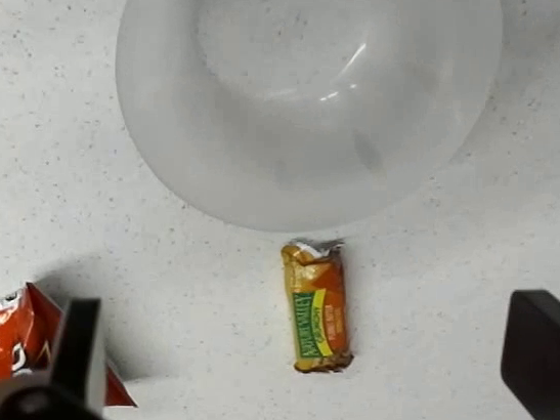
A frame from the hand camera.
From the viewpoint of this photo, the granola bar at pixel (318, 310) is 55.3 centimetres away.
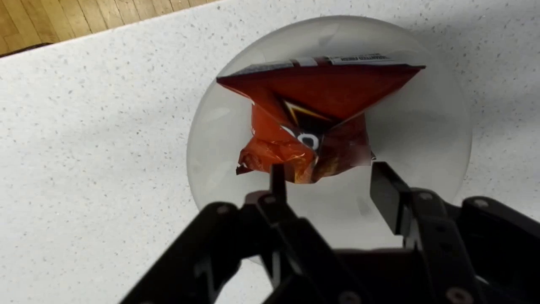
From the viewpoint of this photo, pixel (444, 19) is 25.6 centimetres away.
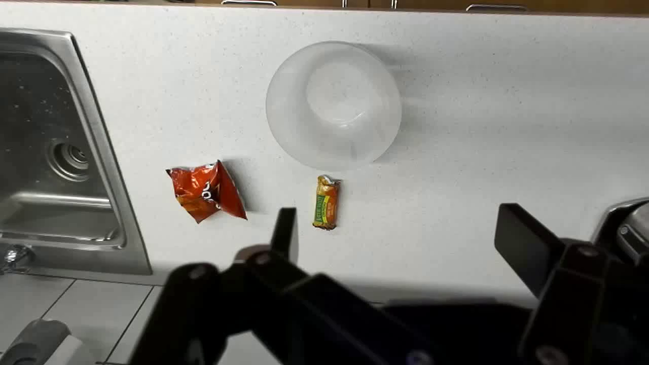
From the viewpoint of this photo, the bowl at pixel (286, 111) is 57.0 centimetres away.
